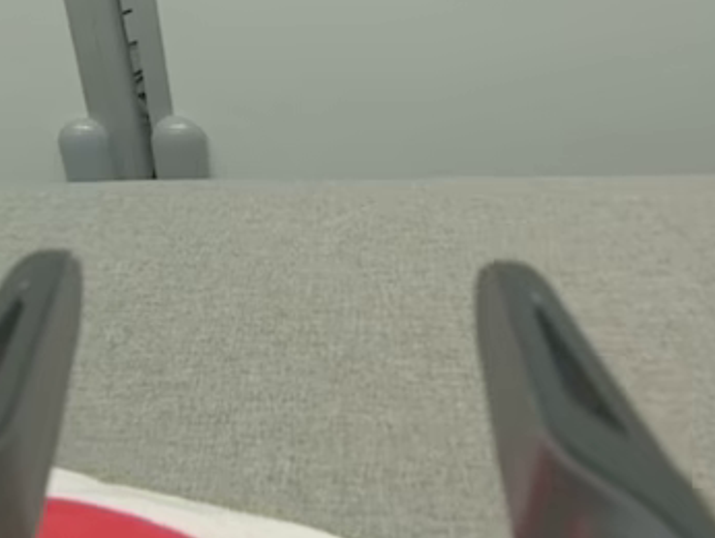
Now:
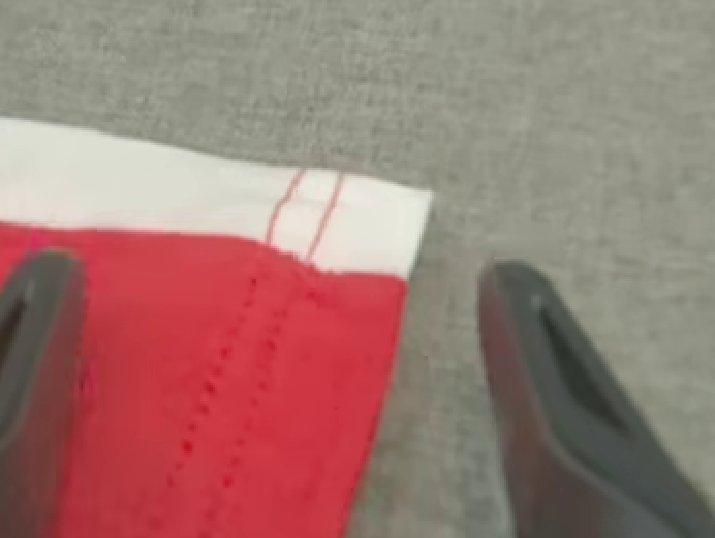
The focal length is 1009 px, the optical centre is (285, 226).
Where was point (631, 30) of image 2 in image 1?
[389, 359]
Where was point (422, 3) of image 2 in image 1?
[281, 356]
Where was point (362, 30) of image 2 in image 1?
[250, 373]
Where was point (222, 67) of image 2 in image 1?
[178, 400]
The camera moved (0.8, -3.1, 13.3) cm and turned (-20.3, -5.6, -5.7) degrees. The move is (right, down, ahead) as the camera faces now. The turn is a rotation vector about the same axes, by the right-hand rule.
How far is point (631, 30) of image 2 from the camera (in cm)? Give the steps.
Same point in image 1: (389, 359)
Lens distortion: small
Corrected for the turn = (389, 359) rotated by (20.3, 5.6, 5.7) degrees = (497, 12)
Shift in x = 497 - 631 = -134 px
Pixels from centre = 497 - 285 = 212 px
Depth = (focal length * move right - pixels from centre * move ahead) / shift = (1009 * 0.8 - 212 * 13.3) / (-134) = (807.2 - 2819.6) / (-134) = -2012.4 / (-134) = 15.0 cm
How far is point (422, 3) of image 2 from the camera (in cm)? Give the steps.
Same point in image 1: (281, 356)
Lens distortion: small
Corrected for the turn = (281, 356) rotated by (20.3, 5.6, 5.7) degrees = (387, -2)
Shift in x = 387 - 422 = -35 px
Pixels from centre = 387 - 285 = 102 px
Depth = (focal length * move right - pixels from centre * move ahead) / shift = (1009 * 0.8 - 102 * 13.3) / (-35) = (807.2 - 1356.6) / (-35) = -549.4 / (-35) = 15.7 cm
